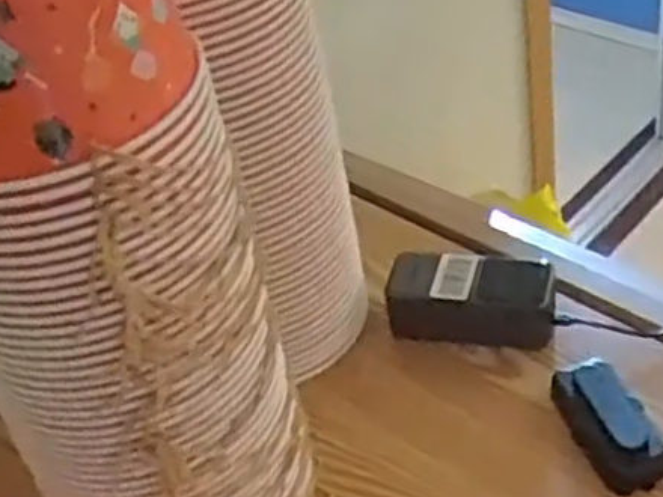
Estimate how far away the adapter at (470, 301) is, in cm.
81.8
